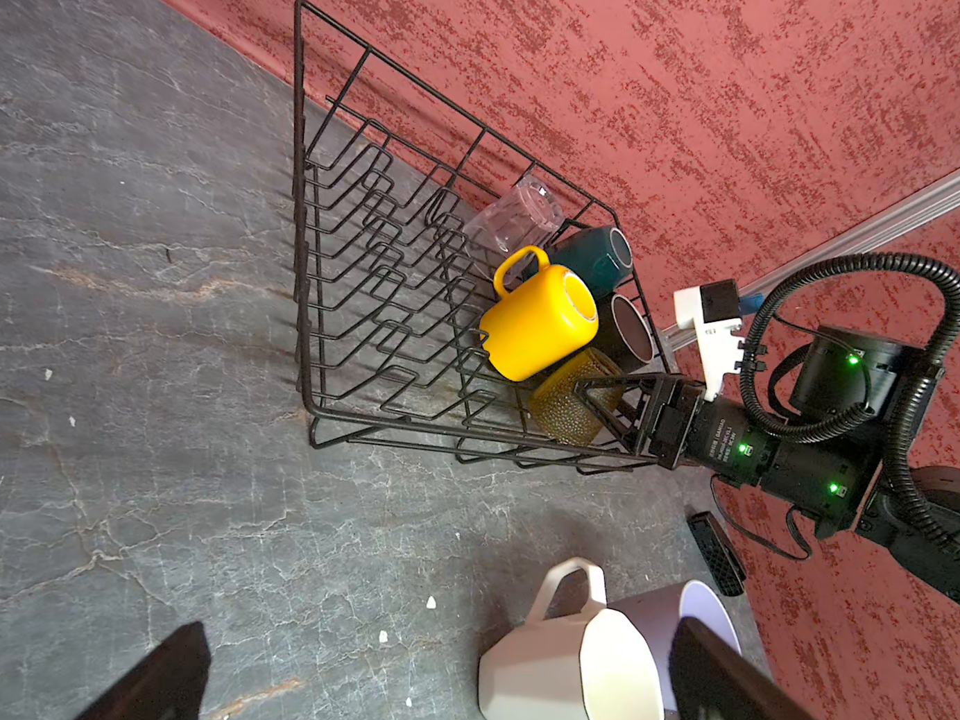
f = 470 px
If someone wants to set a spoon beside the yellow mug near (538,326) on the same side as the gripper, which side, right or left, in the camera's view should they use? left
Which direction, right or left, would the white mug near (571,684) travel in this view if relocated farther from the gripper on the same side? right
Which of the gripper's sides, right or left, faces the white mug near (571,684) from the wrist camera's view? right
